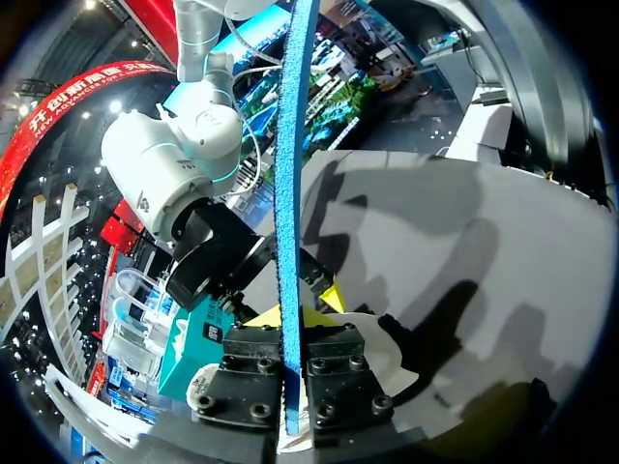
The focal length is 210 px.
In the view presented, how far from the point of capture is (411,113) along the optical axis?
1.80 m

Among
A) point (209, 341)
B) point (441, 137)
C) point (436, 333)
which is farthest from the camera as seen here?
point (441, 137)

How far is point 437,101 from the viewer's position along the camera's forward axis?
1.50 m

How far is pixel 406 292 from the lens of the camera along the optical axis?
222 millimetres

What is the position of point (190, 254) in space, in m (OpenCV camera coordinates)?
(-0.086, 0.018, 0.139)

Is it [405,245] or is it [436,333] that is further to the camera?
[405,245]

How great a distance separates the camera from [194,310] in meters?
0.46

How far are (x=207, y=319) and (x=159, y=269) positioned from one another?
5.80m

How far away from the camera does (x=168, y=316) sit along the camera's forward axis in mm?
3796

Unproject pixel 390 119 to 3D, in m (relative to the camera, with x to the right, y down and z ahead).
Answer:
(1.089, -1.393, 2.104)

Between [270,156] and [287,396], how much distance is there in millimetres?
2329

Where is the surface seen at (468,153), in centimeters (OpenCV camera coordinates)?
(52.1, -24.5, 44.9)

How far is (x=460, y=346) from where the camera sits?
5.13 inches

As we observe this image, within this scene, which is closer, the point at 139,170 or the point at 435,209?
the point at 139,170

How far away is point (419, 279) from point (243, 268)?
204mm

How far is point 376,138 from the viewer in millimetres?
2105

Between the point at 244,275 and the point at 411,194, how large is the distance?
0.28 meters

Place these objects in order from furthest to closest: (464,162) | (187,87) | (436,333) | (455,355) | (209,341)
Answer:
1. (187,87)
2. (209,341)
3. (464,162)
4. (436,333)
5. (455,355)

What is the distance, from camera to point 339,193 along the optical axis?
49.5cm

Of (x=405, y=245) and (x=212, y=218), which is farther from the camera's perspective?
(x=405, y=245)

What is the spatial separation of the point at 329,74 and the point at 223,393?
9.256 ft

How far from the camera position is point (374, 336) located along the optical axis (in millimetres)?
139

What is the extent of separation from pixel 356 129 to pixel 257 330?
2.72 meters
